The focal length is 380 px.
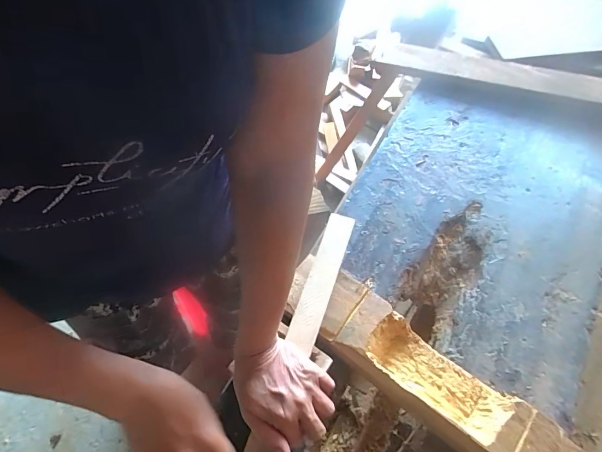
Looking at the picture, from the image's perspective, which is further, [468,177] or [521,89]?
[521,89]

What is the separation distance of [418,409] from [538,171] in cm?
49.8

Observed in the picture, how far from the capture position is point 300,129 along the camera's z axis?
0.940 feet

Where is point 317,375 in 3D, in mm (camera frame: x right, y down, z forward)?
(17, 165, 419)

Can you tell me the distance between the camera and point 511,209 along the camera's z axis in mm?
660

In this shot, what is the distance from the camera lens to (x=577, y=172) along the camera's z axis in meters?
0.725

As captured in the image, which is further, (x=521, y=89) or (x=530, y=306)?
(x=521, y=89)

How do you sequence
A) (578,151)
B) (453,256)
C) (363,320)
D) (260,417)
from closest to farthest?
(260,417)
(363,320)
(453,256)
(578,151)

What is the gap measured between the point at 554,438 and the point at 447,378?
0.396 feet

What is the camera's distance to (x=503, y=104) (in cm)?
78.6

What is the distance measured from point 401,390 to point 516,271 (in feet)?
0.920

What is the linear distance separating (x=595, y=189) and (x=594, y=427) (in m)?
0.460

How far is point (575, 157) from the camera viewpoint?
753mm

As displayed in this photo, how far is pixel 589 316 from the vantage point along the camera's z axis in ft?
1.872

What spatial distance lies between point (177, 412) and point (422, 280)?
418 mm

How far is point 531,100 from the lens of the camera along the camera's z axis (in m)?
0.787

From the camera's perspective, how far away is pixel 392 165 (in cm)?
70.3

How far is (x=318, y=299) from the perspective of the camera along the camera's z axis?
0.484 m

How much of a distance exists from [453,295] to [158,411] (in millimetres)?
463

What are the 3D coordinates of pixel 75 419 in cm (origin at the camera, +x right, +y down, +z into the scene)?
(-65.1, 55.7, 103.9)

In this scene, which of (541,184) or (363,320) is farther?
(541,184)

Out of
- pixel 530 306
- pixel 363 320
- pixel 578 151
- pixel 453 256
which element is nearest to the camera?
pixel 363 320

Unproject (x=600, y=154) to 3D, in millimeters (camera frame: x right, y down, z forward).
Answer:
(559, -132, 761)
